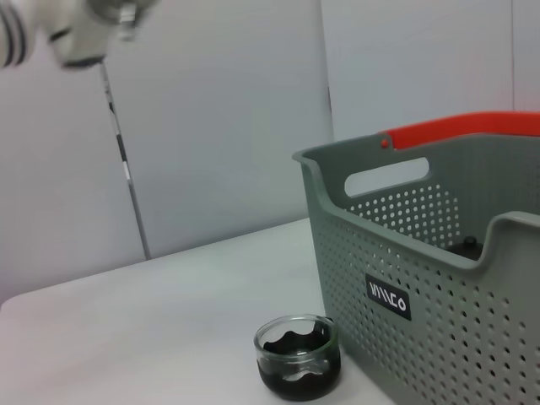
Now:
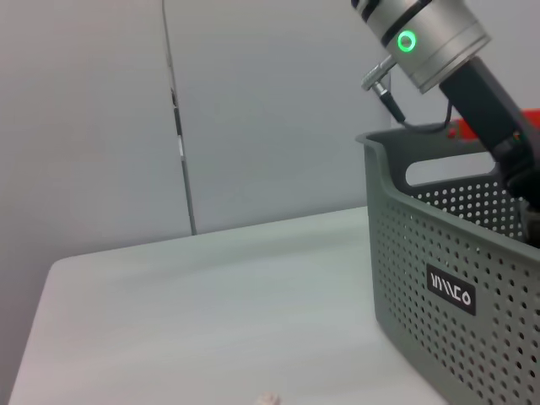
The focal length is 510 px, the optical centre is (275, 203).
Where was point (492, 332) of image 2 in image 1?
[427, 335]
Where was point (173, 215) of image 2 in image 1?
[124, 241]
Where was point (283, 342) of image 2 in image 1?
[239, 361]
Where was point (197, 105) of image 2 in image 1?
[140, 130]
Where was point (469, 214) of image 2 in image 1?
[408, 219]
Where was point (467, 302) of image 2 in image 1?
[403, 308]
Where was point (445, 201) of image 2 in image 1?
[384, 208]
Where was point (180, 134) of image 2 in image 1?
[125, 160]
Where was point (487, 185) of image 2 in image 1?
[422, 189]
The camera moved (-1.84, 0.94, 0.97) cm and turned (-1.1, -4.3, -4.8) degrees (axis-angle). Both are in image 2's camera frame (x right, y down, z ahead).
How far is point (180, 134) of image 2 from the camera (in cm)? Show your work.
Match in image 1: (125, 160)
Lens distortion: small
Corrected for the turn = (125, 160) rotated by (1.1, 4.3, 4.8) degrees = (170, 140)
Disparity in x = 170 - 180 = -10 px
Pixels from centre = 170 - 275 = -105 px
Depth = (focal length * move right - pixels from centre * move ahead) / disparity = (510 * (-1.84) - (-105) * 0.97) / (-10) = (-938.4 - (-101.85)) / (-10) = -836.55 / (-10) = 83.7 cm
